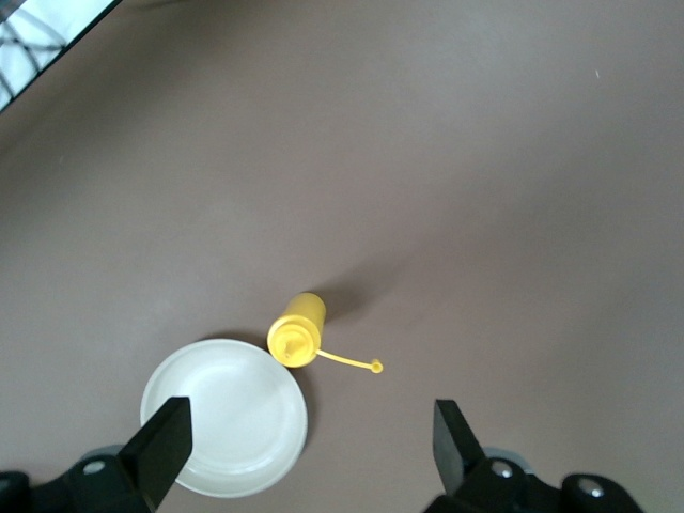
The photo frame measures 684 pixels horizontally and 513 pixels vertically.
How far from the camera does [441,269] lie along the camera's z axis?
1.653ft

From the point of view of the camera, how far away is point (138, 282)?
505mm

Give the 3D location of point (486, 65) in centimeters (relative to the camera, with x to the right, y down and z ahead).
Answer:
(16.7, -22.6, 48.3)

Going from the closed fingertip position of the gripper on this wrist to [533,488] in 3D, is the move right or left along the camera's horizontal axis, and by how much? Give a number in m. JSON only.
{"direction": "right", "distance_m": 0.057}

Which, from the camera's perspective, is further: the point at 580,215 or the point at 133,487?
the point at 580,215

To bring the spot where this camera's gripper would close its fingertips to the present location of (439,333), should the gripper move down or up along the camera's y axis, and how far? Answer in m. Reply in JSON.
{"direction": "down", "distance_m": 0.034}

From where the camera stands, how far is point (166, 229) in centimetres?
49.9

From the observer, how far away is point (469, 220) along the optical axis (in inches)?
19.64

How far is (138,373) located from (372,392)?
0.295 meters

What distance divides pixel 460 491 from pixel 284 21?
513mm

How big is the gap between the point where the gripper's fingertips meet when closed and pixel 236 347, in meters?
0.355

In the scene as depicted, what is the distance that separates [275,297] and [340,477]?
248mm

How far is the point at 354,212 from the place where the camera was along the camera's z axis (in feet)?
1.629

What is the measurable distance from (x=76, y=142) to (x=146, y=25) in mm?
162

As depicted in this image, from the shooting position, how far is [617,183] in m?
0.496

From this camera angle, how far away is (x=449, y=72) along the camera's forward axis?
483 mm

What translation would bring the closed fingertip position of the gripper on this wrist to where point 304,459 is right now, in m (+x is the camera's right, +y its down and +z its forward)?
(-0.041, 0.197, 0.362)

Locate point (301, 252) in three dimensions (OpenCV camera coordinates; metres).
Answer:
(-0.052, -0.007, 0.501)

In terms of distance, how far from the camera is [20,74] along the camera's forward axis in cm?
48.1

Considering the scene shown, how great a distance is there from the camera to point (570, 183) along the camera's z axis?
0.496m

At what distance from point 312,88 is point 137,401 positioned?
0.443m

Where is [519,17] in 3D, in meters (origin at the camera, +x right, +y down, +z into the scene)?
(0.205, -0.281, 0.478)

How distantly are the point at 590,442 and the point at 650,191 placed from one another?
0.324 metres

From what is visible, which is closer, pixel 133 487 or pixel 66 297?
pixel 133 487

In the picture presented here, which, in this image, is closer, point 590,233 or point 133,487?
point 133,487
